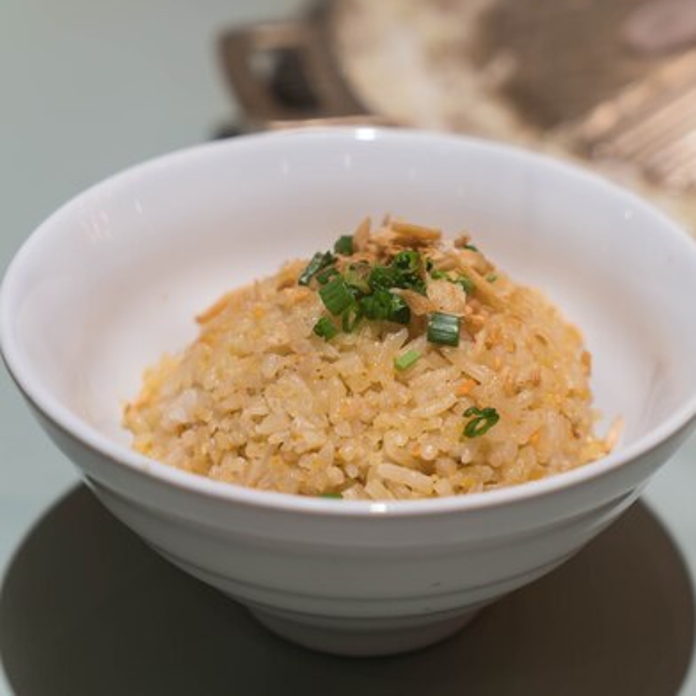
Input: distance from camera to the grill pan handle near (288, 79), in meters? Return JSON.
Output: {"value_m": 0.469}
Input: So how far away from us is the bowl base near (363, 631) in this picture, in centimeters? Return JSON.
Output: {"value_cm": 30.4}
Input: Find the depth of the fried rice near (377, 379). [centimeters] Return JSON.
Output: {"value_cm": 30.5}
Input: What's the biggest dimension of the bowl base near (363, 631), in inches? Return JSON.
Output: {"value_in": 1.5}
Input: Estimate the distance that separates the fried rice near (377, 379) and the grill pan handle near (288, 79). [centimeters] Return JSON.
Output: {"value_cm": 18.3}
